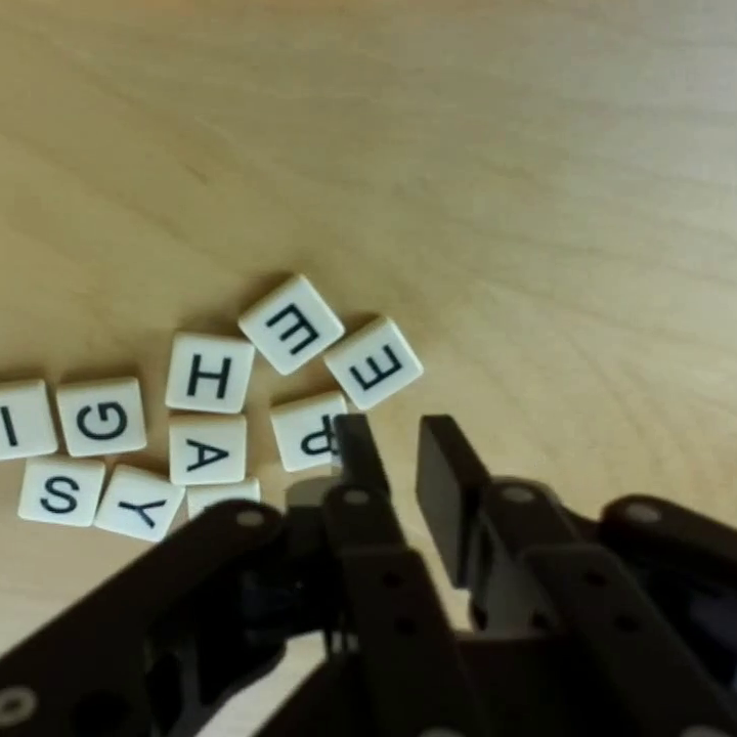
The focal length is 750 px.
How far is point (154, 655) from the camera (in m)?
0.09
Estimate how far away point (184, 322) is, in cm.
17.3
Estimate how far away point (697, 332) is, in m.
0.20
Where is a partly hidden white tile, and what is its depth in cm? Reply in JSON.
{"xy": [143, 500], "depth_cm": 19.0}
